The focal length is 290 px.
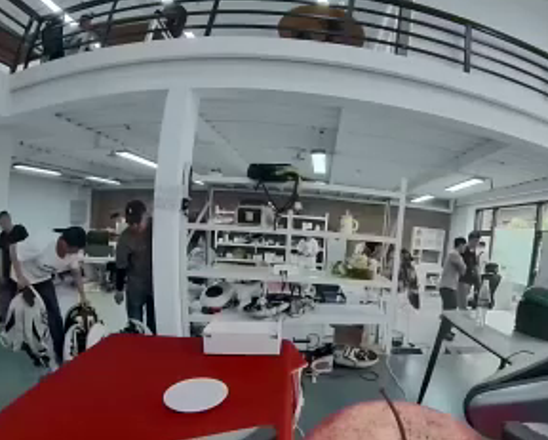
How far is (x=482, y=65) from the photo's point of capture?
2508mm

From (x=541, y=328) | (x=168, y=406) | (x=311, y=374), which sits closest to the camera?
(x=168, y=406)

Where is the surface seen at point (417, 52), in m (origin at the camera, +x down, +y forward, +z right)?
(-1.813, 2.629, 1.306)

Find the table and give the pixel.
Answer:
(88, 416)

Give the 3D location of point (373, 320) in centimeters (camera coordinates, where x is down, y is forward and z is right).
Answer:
(98.9, 259.9, 94.4)

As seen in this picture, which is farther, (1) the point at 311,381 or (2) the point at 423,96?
(2) the point at 423,96

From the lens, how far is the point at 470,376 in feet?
6.22

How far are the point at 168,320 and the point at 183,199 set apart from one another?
3.577 ft

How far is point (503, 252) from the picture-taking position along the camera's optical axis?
4.49 m

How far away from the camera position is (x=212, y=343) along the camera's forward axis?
918 mm

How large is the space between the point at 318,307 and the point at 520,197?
4.51 m

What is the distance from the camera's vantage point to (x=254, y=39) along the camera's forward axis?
256.1 centimetres

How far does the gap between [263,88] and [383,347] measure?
267.8cm

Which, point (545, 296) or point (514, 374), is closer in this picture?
point (514, 374)

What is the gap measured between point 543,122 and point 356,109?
2007 millimetres

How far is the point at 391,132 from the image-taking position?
3579mm

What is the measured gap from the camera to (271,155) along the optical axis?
5.53 metres

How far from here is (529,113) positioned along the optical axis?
7.033 feet
